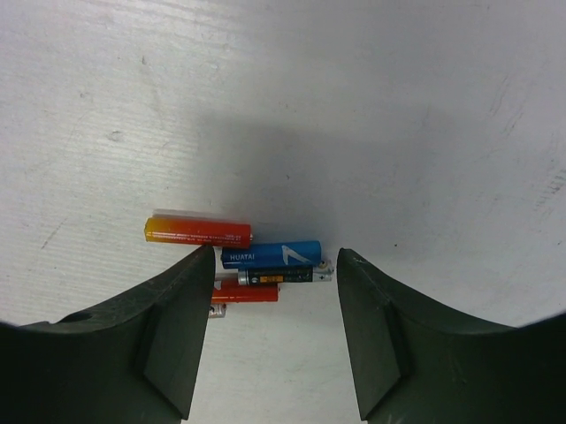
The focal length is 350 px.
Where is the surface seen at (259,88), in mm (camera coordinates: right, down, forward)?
(-8, -44, 124)

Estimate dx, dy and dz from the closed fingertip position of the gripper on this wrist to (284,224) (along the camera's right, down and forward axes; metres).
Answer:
(0.004, -0.013, 0.003)

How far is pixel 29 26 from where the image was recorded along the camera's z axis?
0.368ft

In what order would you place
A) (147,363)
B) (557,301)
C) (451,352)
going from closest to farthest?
(451,352) < (147,363) < (557,301)

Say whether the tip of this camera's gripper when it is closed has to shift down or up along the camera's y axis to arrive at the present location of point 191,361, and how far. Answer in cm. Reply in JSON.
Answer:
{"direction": "down", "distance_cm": 3.0}

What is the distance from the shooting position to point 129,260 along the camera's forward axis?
16.0cm

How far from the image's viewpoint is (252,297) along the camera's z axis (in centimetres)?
16.0

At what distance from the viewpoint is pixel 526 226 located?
0.515ft

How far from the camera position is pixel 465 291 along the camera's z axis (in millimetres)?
176

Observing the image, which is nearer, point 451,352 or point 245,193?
point 451,352

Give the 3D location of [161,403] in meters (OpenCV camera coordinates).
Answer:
(-0.029, 0.047, 0.084)

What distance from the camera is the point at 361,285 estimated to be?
0.104 metres

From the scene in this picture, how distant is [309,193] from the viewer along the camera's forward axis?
0.146 meters

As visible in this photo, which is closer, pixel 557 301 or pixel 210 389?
pixel 557 301

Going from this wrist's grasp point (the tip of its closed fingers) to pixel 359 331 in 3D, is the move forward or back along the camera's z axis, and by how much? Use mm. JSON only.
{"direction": "back", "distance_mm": 43}

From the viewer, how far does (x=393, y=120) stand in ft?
0.430

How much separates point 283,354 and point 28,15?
186 mm

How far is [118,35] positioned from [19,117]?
5.0cm

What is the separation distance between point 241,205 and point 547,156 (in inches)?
4.99

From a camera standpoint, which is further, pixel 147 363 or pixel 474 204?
pixel 474 204

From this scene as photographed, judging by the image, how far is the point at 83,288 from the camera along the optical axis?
6.61 inches

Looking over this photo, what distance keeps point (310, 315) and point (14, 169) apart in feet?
0.483

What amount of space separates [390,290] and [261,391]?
15.4 cm

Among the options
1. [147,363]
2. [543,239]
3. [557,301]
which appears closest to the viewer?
[147,363]

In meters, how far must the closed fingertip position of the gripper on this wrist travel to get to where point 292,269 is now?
0.012

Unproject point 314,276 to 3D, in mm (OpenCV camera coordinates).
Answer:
(15, 29, 157)
